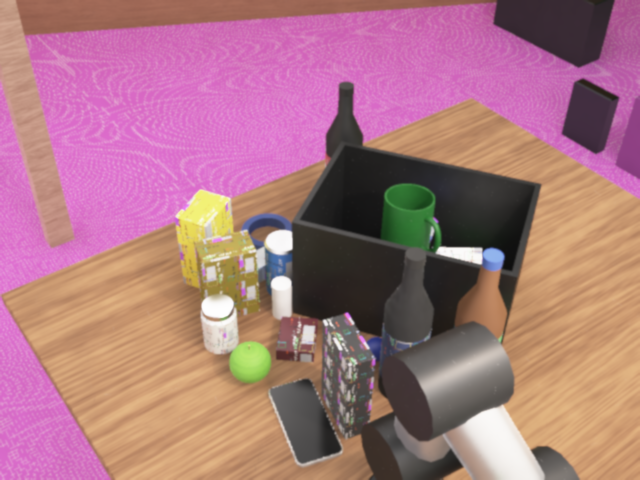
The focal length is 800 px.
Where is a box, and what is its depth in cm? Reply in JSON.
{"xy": [346, 374], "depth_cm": 119.0}
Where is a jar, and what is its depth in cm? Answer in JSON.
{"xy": [219, 324], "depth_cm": 136.3}
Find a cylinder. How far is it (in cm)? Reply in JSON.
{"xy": [281, 297], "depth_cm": 144.4}
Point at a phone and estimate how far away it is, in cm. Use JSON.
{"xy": [305, 422], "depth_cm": 130.0}
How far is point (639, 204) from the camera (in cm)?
175.6
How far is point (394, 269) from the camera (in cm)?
133.7
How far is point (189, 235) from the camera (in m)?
1.458
